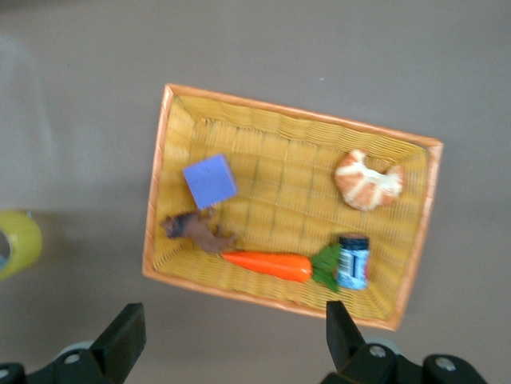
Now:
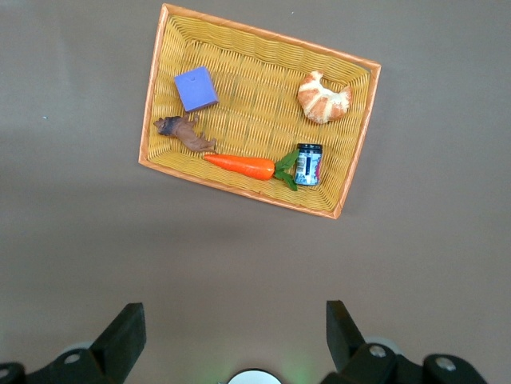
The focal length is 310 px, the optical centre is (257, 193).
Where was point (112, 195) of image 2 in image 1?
[113, 304]
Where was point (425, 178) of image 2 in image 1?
[498, 266]
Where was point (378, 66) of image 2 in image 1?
[438, 143]
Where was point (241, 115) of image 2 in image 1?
[265, 202]
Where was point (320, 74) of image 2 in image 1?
[363, 154]
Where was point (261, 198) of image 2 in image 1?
[298, 309]
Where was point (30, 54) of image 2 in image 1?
[11, 144]
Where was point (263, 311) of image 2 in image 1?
out of view
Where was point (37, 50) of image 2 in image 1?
[19, 138]
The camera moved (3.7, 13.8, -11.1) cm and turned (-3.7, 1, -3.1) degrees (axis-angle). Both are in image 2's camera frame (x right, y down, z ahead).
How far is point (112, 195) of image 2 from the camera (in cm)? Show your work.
In image 1: (113, 304)
Lens distortion: small
Without the rotation = (113, 304) rotated by (3.7, -1, 3.1) degrees = (104, 275)
Parallax in y = 275 − 195 = 80 px
Pixels from centre = 275 − 193 = 82 px
Depth = (focal length × move down − pixels from centre × move ahead) / parallax = (310 × 13.8 − 82 × (-11.1)) / 80 = (4278 − (-910.2)) / 80 = 5188.2 / 80 = 64.9 cm
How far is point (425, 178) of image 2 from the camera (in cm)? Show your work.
In image 1: (498, 266)
Lens distortion: small
Without the rotation = (498, 266) rotated by (3.7, -1, 3.1) degrees = (483, 257)
Parallax in y = 257 − 178 = 79 px
Pixels from centre = 257 − 193 = 64 px
Depth = (focal length × move down − pixels from centre × move ahead) / parallax = (310 × 13.8 − 64 × (-11.1)) / 79 = (4278 − (-710.4)) / 79 = 4988.4 / 79 = 63.1 cm
